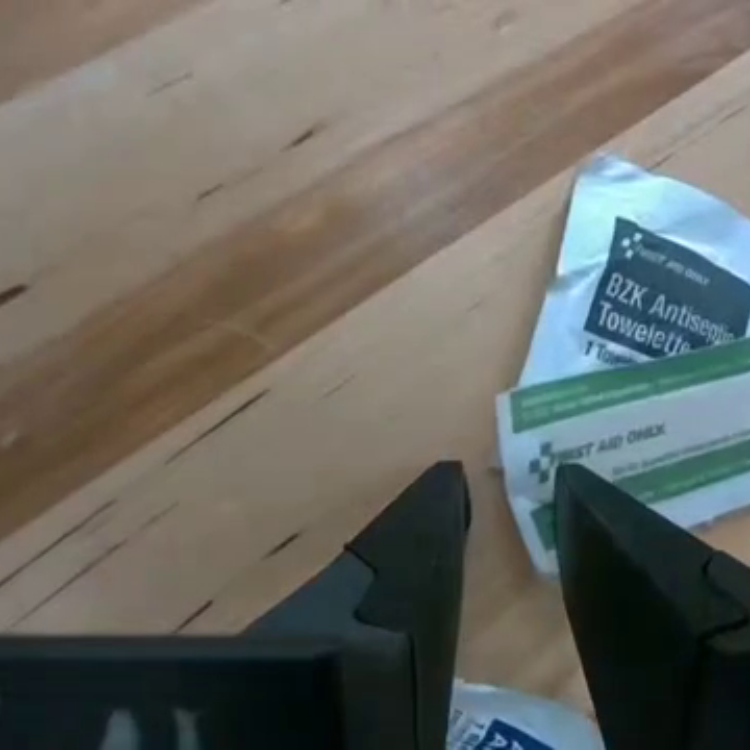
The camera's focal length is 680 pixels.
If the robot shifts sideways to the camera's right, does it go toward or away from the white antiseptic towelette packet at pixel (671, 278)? toward
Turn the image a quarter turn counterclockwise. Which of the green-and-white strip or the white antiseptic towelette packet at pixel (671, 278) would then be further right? the green-and-white strip
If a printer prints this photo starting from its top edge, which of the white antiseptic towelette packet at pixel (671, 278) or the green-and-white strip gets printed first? the white antiseptic towelette packet
